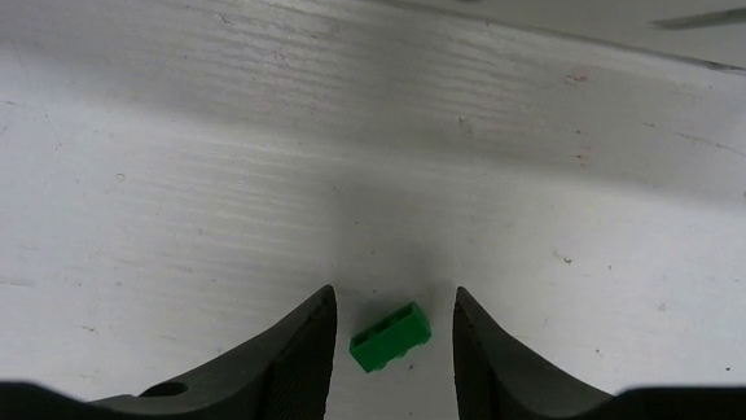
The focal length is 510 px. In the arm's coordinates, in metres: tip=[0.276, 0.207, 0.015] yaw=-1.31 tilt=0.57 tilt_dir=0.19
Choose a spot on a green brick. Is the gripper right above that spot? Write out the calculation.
Green brick: at (390, 338)
Spot straight below the gripper: (393, 293)
Error right in the image ≈ -0.001 m
Error up in the image ≈ -0.012 m
Image right, in the arm's axes = (cos(yaw), sin(yaw)) = (cos(-1.31), sin(-1.31)) = (0.258, -0.966)
Image up, in the arm's axes = (-sin(yaw), cos(yaw)) = (0.966, 0.258)
Move = error right × image right + error up × image up = -0.001 × (0.258, -0.966) + (-0.012) × (0.966, 0.258) = (-0.012, -0.002) m
Goal = tip + move = (0.276, 0.207) + (-0.012, -0.002) = (0.264, 0.205) m
Distance to move = √((-0.012)² + (-0.002)²) = 0.012 m
Lined up (within 0.02 m)? 0.012 < 0.02, so yes
